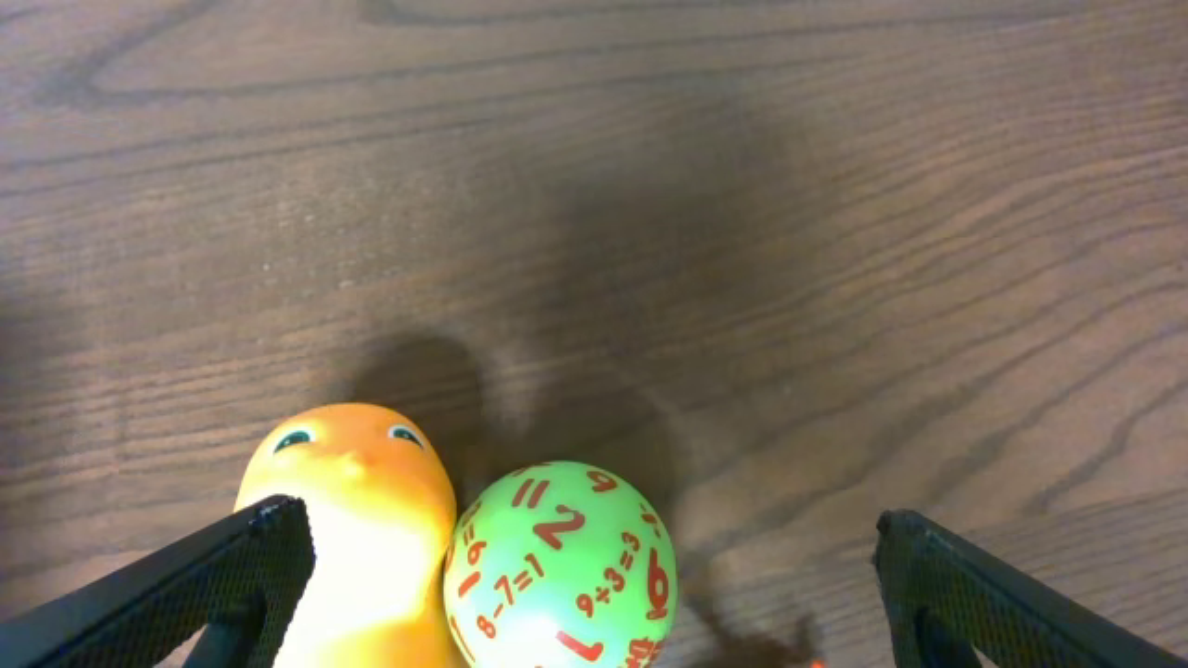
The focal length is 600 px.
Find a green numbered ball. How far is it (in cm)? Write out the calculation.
Location: (559, 557)
Edge pixels: (446, 565), (674, 565)
Size in pixels = 674 - 446 = 228 px
True size ≈ 6.1 cm
Depth = focal length * true size / size in pixels = 600 * 6.1 / 228 = 16.1 cm
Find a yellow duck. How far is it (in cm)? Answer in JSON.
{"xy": [348, 457], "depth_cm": 15.6}
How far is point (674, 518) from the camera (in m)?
0.210
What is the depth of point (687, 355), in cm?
22.4
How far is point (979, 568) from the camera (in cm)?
7.3
